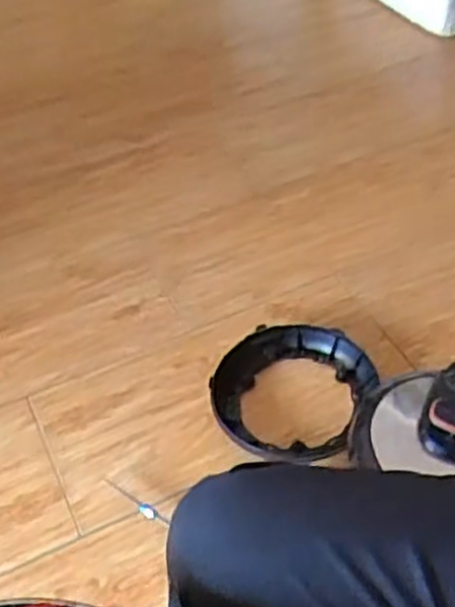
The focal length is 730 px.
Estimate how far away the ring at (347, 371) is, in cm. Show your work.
Endpoints: (208, 386), (380, 386)
True size ~ 28.4 cm
Size in the image = 380 - 208 = 172 px
Distance from the camera = focal length * true size / size in the image = 730 * 28.4 / 172 = 120.5 cm
